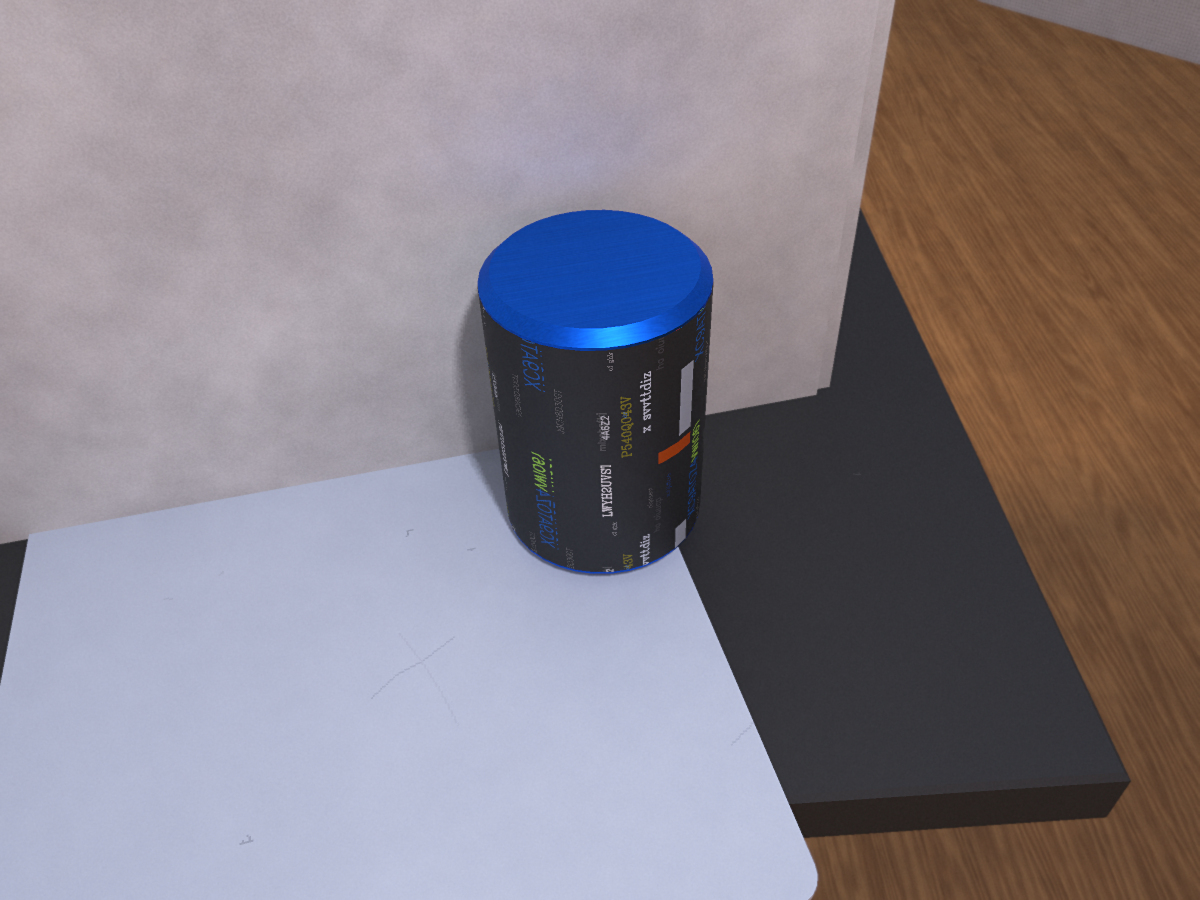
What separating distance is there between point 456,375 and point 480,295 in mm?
79

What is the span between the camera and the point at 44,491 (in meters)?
0.38

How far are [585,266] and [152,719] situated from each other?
202 millimetres

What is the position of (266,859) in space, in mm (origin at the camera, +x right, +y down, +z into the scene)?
(-97, 119, 293)

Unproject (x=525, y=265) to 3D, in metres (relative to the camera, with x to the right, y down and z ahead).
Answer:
(-0.023, -0.058, 0.315)

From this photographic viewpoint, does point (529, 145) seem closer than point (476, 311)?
Yes

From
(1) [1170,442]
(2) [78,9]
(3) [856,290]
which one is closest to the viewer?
(2) [78,9]

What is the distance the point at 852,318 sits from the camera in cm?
47.6

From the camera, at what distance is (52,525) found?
1.271 ft

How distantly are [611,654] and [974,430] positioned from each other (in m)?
1.45

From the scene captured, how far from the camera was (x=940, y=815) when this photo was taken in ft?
1.04

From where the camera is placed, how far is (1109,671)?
4.319 feet

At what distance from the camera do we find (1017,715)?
1.057ft

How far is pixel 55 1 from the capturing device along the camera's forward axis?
0.27 meters

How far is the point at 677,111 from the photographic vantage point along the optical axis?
0.33 meters

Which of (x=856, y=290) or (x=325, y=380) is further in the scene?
(x=856, y=290)

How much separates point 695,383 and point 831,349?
12.6 centimetres

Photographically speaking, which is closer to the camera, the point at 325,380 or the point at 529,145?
the point at 529,145

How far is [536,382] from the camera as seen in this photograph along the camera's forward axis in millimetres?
305

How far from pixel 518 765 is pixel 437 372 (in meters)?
0.15

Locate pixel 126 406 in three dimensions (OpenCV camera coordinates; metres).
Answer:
(-0.169, -0.015, 0.359)

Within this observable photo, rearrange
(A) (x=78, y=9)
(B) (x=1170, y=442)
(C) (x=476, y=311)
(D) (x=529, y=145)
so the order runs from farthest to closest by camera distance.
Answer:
1. (B) (x=1170, y=442)
2. (C) (x=476, y=311)
3. (D) (x=529, y=145)
4. (A) (x=78, y=9)

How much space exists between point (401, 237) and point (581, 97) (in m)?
0.08
